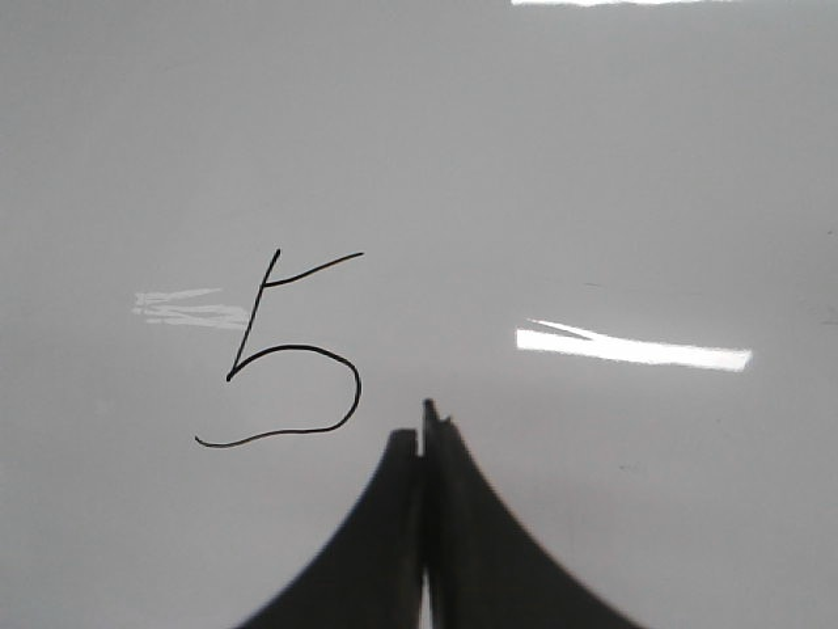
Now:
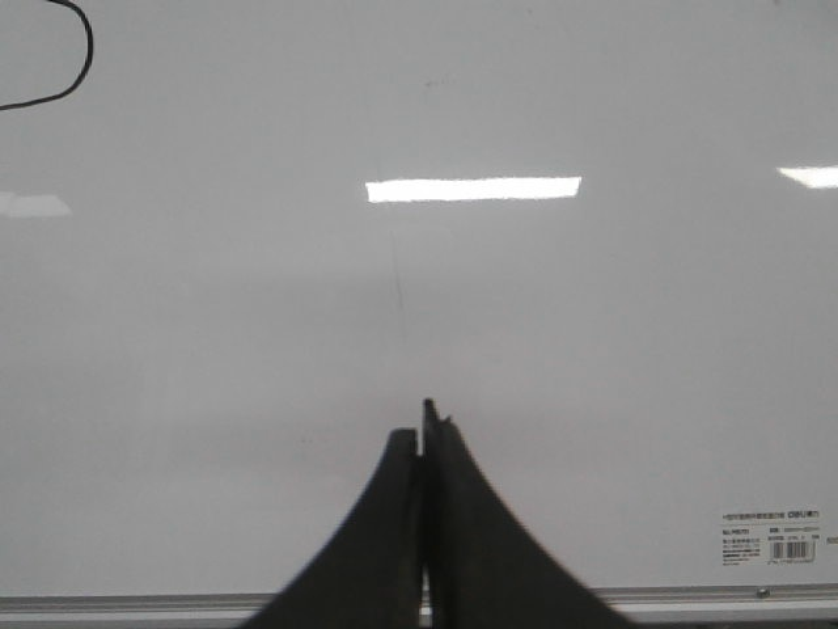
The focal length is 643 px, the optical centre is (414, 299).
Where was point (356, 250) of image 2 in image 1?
hidden
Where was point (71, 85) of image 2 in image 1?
[339, 422]
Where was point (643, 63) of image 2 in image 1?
[829, 481]
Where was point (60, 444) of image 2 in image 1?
out of view
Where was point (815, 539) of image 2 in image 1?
out of view
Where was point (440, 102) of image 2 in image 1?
[633, 483]
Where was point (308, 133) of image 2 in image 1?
[515, 489]
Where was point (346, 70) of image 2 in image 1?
[553, 442]
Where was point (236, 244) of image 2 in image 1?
hidden
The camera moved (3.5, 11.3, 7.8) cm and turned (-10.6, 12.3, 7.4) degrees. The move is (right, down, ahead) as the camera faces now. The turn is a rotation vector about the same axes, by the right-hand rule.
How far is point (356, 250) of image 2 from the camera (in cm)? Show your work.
Match in image 1: hidden, so can't triangulate
Depth by eye: about 30.9 cm
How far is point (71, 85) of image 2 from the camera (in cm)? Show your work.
Match in image 1: (339, 422)
Lens distortion: small
With the camera's turn undone = (339, 422) rotated by (10.6, -12.3, -7.4) degrees = (206, 322)
Disparity in y = 322 - 85 = 237 px
Pixels from centre = 322 - 299 = 23 px
Depth = (focal length * move down - pixels from centre * move ahead) / disparity = (643 * 11.3 - 23 * 7.8) / 237 = (7265.9 - 179.4) / 237 = 7086.5 / 237 = 29.9 cm
